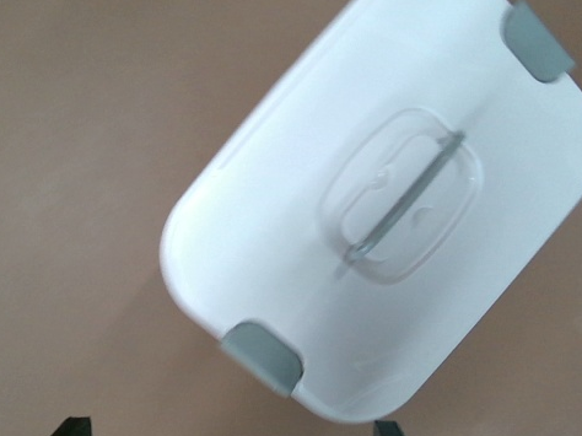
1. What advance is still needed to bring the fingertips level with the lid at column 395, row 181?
20.2 cm
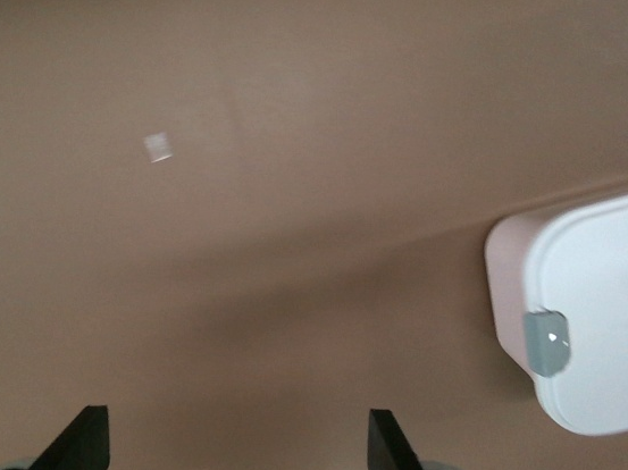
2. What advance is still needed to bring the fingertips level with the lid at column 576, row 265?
24.0 cm
